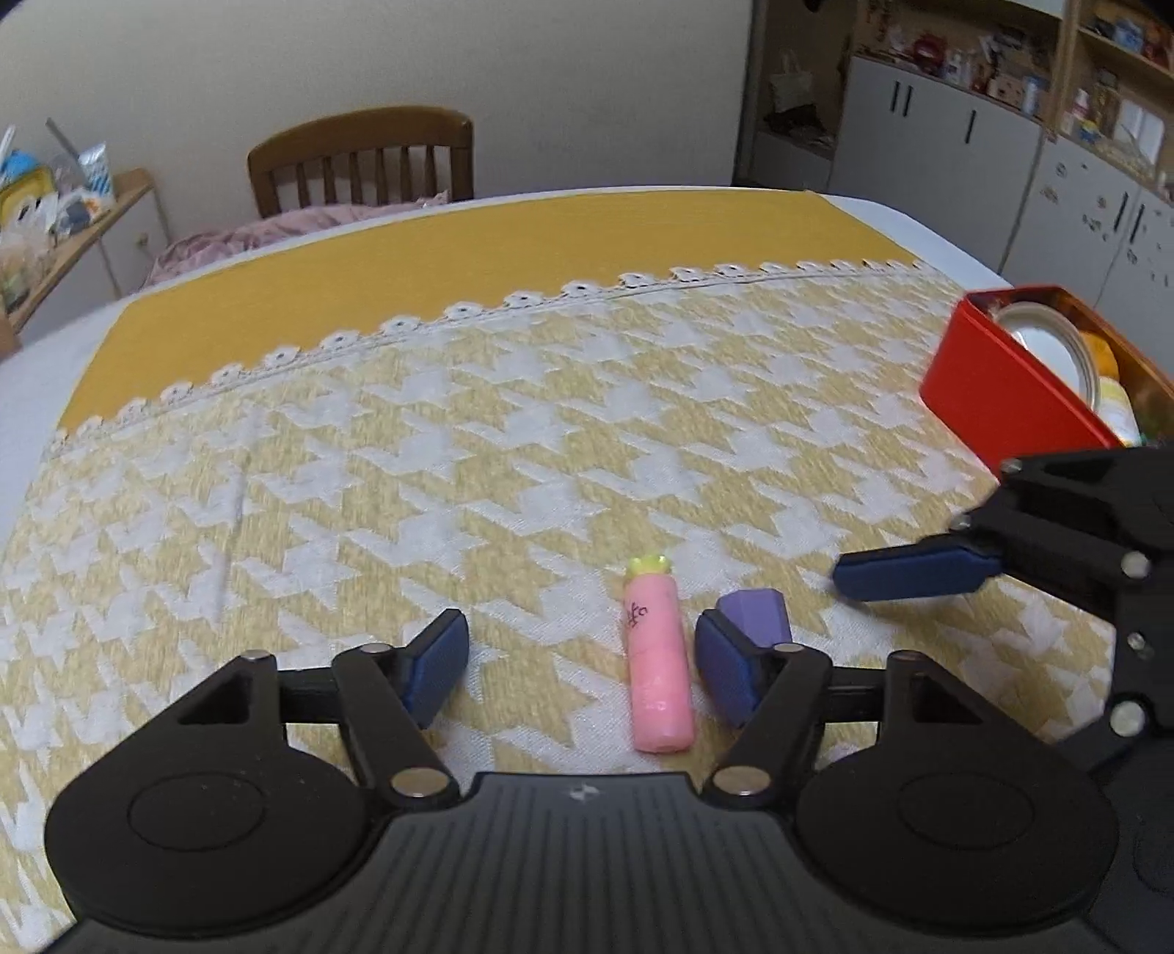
1. Which half of the picture (right or left) would you mask so that the part of the pink cloth located at [197, 249] disappears? Format: JSON
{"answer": "left"}
2. Drag the pink cloth located at [197, 249] horizontally toward the nearest side edge of the frame. Which of its sides is at the back, right or left? Format: JSON
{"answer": "right"}
